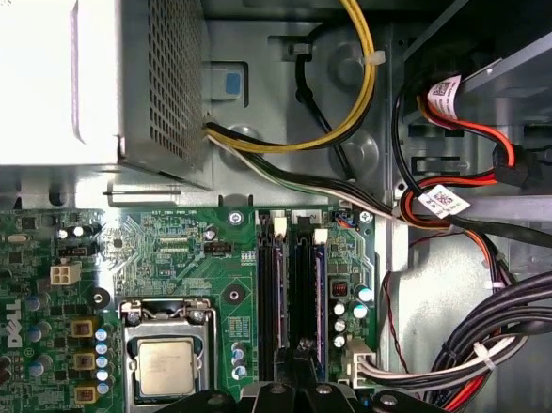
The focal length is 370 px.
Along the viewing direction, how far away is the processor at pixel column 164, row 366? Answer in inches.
7.8 in or so.

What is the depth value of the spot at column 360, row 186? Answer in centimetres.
22.1 cm from the camera.

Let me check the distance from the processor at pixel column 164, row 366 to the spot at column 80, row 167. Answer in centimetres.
Approximately 16.2 cm.

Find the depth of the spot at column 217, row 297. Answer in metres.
I'd say 0.207 m.

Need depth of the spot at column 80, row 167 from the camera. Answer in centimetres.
That's 7.0 cm.

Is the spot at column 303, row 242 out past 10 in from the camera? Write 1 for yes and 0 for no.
0

